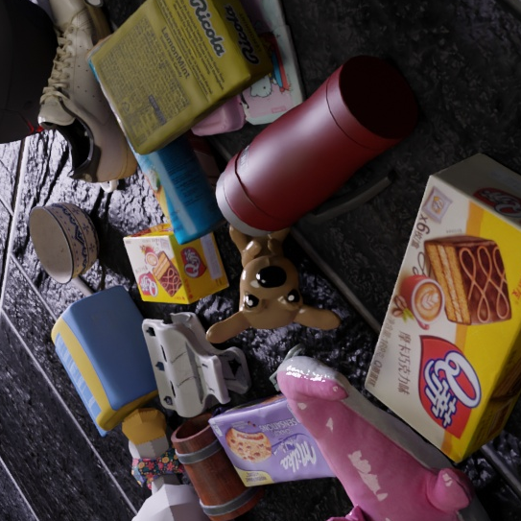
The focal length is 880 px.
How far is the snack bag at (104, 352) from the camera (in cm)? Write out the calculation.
Edges: (80, 299), (138, 407)
True size ≈ 17.4 cm
Apparent size = √((138 − 80)² + (407 − 299)²) = 123 px
Distance from the camera = focal length × true size / apparent size = 880 × 17.4 / 123 = 124.5 cm
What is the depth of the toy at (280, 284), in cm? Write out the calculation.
Edges: (209, 327), (338, 326)
True size ≈ 12.9 cm
Apparent size = √((338 − 209)² + (327 − 326)²) = 129 px
Distance from the camera = focal length × true size / apparent size = 880 × 12.9 / 129 = 88.0 cm
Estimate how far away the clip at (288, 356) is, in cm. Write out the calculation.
Edges: (302, 343), (272, 386)
True size ≈ 5.6 cm
Apparent size = √((302 − 272)² + (386 − 343)²) = 52 px
Distance from the camera = focal length × true size / apparent size = 880 × 5.6 / 52 = 94.8 cm
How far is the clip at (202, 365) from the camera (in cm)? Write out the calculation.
Edges: (179, 312), (204, 412)
True size ≈ 12.7 cm
Apparent size = √((204 − 179)² + (412 − 312)²) = 103 px
Distance from the camera = focal length × true size / apparent size = 880 × 12.7 / 103 = 108.5 cm
